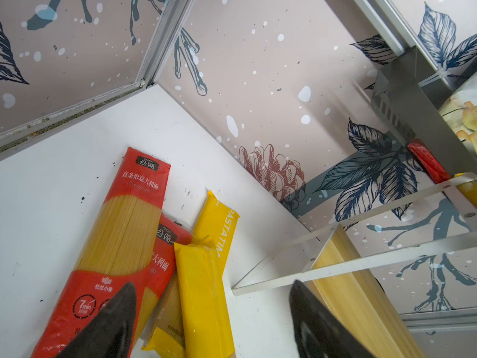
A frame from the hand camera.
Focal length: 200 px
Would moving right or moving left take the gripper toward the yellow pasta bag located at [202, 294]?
left
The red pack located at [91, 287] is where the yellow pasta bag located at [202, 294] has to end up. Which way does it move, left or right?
left
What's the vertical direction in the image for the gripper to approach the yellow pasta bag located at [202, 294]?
down
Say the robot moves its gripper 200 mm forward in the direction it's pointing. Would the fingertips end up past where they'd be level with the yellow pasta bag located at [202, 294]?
yes
